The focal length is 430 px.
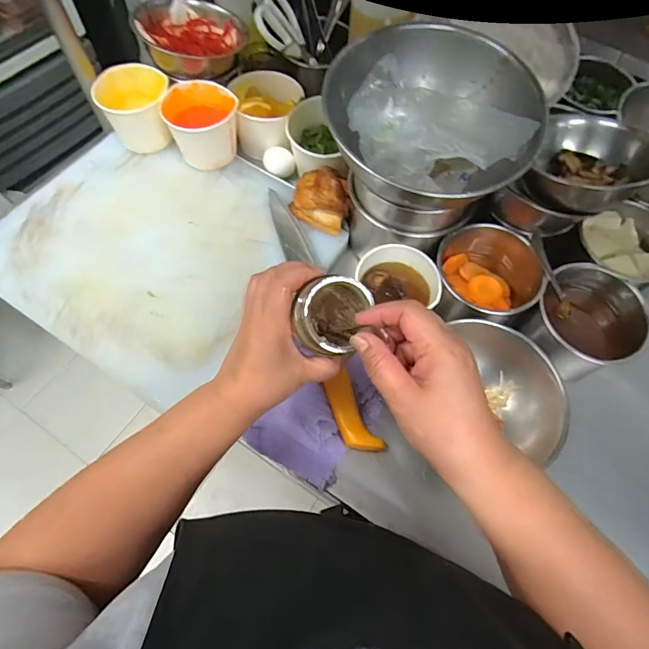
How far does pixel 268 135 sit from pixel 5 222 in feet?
1.213

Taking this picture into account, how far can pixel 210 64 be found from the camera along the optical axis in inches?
23.16

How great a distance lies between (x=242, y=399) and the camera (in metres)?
0.347

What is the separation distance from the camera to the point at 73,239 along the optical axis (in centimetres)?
56.1

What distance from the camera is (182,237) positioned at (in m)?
0.559

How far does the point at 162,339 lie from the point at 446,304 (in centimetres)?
34.3

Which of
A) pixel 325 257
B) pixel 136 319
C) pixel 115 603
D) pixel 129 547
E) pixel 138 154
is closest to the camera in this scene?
pixel 115 603

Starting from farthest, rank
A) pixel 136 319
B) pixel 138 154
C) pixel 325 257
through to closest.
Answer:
1. pixel 138 154
2. pixel 325 257
3. pixel 136 319

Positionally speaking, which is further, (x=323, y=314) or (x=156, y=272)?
(x=156, y=272)

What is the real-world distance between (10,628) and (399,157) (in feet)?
1.479

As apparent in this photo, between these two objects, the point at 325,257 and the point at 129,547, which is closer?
the point at 129,547

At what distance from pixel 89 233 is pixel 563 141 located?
593 millimetres

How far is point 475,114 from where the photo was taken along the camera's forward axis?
41.2 cm

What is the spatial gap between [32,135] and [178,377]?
1367 millimetres

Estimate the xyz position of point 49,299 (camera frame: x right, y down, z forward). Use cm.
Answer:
(-33.1, -3.0, 51.7)

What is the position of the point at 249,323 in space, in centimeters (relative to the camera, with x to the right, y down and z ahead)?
(-6.3, -0.1, 35.7)

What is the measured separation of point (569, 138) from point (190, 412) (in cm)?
50.0

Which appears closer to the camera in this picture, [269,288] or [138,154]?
[269,288]

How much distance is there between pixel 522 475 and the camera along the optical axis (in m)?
0.273

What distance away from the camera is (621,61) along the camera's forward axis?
4.470 feet

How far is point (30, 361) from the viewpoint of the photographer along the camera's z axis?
134.5cm

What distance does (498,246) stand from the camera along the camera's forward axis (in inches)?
20.23

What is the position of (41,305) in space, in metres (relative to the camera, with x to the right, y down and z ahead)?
(-0.337, -0.023, 0.510)
